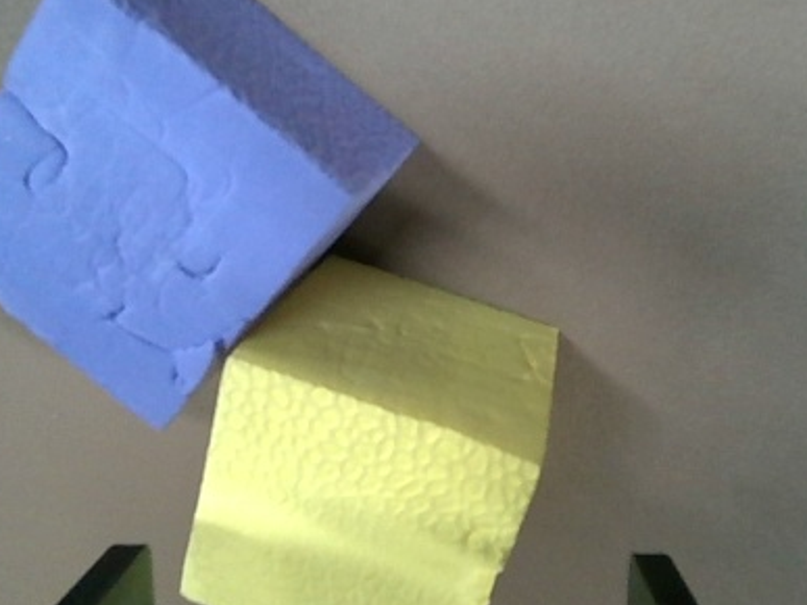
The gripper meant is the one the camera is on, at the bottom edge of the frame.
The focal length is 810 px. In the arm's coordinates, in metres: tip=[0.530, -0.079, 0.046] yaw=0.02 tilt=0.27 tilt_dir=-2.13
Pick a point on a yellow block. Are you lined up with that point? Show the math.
Yellow block: at (378, 445)
Where the gripper would land: (391, 594)
Offset right in the picture ≈ 0.001 m
Offset up in the picture ≈ 0.039 m
Picture right, in the arm's axes = (cos(yaw), sin(yaw)) = (cos(0.02), sin(0.02)) = (1.000, 0.020)
Picture up, in the arm's axes = (-sin(yaw), cos(yaw)) = (-0.020, 1.000)
Move = offset right · picture right + offset up · picture up = 0.001 · (1.000, 0.020) + 0.039 · (-0.020, 1.000) = (0.000, 0.039) m
Target = tip + move = (0.530, -0.079) + (0.000, 0.039) = (0.530, -0.040) m
Distance to move = √(0.000² + 0.039²) = 0.039 m
Lined up (within 0.02 m)? 0.039 ≥ 0.02, so no
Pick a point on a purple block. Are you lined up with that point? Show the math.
Purple block: at (169, 155)
Where the gripper would land: (391, 594)
Offset right in the picture ≈ -0.032 m
Offset up in the picture ≈ 0.090 m
Picture right, in the arm's axes = (cos(yaw), sin(yaw)) = (cos(0.02), sin(0.02)) = (1.000, 0.020)
Picture up, in the arm's axes = (-sin(yaw), cos(yaw)) = (-0.020, 1.000)
Move = offset right · picture right + offset up · picture up = -0.032 · (1.000, 0.020) + 0.090 · (-0.020, 1.000) = (-0.034, 0.089) m
Target = tip + move = (0.530, -0.079) + (-0.034, 0.089) = (0.496, 0.010) m
Distance to move = √((-0.034)² + 0.089²) = 0.095 m
Lined up (within 0.02 m)? 0.095 ≥ 0.02, so no
